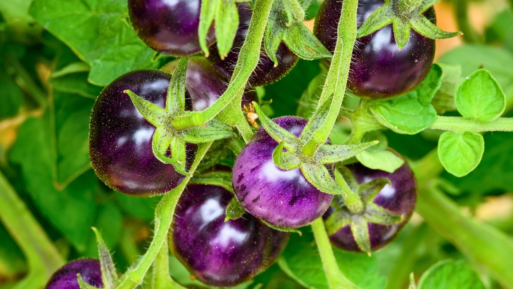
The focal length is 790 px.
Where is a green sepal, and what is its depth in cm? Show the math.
Position in the image: (342, 151)
Endpoints: (318, 156), (378, 143)
Span in the image = sqrt((378 - 318)**2 + (156 - 143)**2) = 61 px
Real span ~ 1.5 cm
Depth = focal length * real span / span in the image = 790 * 1.5 / 61 = 19.4 cm
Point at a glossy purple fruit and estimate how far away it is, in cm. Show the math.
Position in the image: (131, 136)
Endpoints: (125, 74), (137, 195)
Span in the image = sqrt((137 - 125)**2 + (195 - 74)**2) = 122 px
Real span ~ 3.2 cm
Depth = focal length * real span / span in the image = 790 * 3.2 / 122 = 20.7 cm
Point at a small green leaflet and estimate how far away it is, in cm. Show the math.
Position in the image: (410, 107)
Endpoints: (384, 126), (441, 83)
Span in the image = sqrt((441 - 384)**2 + (126 - 83)**2) = 71 px
Real span ~ 2.2 cm
Depth = focal length * real span / span in the image = 790 * 2.2 / 71 = 24.5 cm
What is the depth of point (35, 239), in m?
0.324
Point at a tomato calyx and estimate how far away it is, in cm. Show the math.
Position in the image: (306, 160)
Endpoints: (255, 110), (345, 192)
Span in the image = sqrt((345 - 255)**2 + (192 - 110)**2) = 122 px
Real span ~ 3.0 cm
Depth = focal length * real span / span in the image = 790 * 3.0 / 122 = 19.4 cm
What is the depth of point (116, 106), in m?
0.206
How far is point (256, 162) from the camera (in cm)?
19.8
